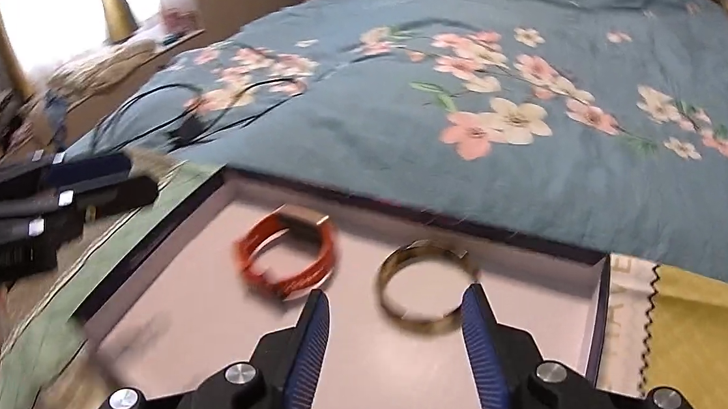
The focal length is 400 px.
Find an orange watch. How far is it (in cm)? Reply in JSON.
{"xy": [302, 224], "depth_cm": 26.7}
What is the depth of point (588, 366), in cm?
16.7
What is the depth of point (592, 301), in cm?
20.8
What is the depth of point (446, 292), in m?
0.234
